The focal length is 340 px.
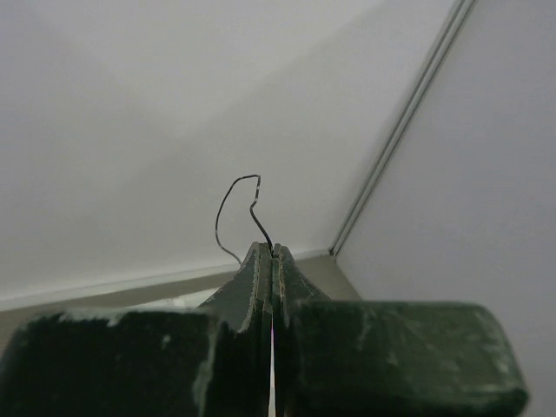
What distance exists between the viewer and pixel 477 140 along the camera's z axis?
0.742 m

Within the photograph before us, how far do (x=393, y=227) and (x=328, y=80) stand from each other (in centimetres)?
44.3

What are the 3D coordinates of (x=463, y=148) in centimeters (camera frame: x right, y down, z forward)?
(42.0, -14.2, 77.1)

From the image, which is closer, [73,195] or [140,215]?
[73,195]

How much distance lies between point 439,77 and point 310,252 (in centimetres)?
62.3

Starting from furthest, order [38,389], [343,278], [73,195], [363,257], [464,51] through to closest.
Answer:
[343,278], [363,257], [464,51], [73,195], [38,389]

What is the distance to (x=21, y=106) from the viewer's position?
52.1 cm

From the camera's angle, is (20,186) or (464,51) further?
(464,51)

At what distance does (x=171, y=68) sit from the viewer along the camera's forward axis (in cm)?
58.4

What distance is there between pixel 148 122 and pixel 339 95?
425 millimetres

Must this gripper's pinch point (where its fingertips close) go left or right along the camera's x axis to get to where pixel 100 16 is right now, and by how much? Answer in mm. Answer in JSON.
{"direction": "left", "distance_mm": 259}

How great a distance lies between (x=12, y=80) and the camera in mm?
497

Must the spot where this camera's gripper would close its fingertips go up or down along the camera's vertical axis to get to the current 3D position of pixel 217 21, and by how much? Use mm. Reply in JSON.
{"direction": "up", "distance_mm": 337}

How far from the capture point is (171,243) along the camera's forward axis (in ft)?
2.732

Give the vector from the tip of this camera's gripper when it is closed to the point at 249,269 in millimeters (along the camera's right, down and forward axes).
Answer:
(-6, 1, -39)

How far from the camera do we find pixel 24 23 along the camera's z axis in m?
0.464

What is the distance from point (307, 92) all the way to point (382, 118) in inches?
10.26

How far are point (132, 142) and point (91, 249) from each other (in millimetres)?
271

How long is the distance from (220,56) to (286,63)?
0.451 ft

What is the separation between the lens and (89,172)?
2.070 feet

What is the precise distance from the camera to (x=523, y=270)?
67.8 centimetres

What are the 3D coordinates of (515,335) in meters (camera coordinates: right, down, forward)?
(0.488, 0.258, 0.695)

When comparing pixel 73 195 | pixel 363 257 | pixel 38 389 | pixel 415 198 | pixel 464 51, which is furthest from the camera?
pixel 363 257

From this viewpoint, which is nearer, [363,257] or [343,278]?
[363,257]

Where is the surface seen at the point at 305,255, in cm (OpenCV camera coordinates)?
(8.7, 15.0, 112.7)

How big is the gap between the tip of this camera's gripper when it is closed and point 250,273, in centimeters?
4.3

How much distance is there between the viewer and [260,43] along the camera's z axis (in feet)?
2.053
